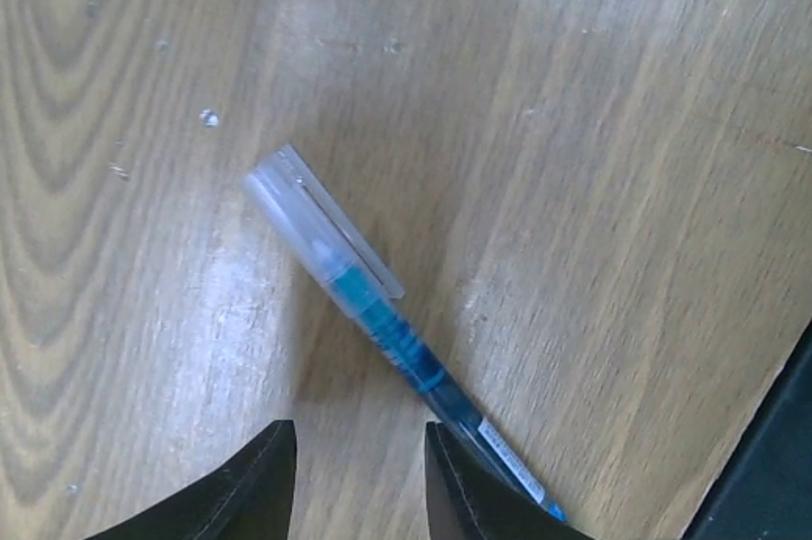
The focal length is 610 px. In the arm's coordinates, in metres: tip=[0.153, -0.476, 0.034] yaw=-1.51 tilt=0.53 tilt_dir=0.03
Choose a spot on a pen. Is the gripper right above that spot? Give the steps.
Pen: pixel (338, 256)
Where the gripper would land: (360, 409)
Error right in the picture: about -0.004 m
Error up in the picture: about 0.042 m
Picture right, in the arm's axes = (cos(yaw), sin(yaw)) = (cos(-1.51), sin(-1.51)) = (0.061, -0.998)
Picture up, in the arm's axes = (-sin(yaw), cos(yaw)) = (0.998, 0.061)
Move = error right * picture right + error up * picture up = -0.004 * (0.061, -0.998) + 0.042 * (0.998, 0.061) = (0.042, 0.007) m
New position = tip + move = (0.153, -0.476) + (0.042, 0.007) = (0.195, -0.469) m
Length of the move = sqrt(0.042^2 + 0.007^2) = 0.043 m
Lined up (within 0.02 m)? 0.043 >= 0.02, so no
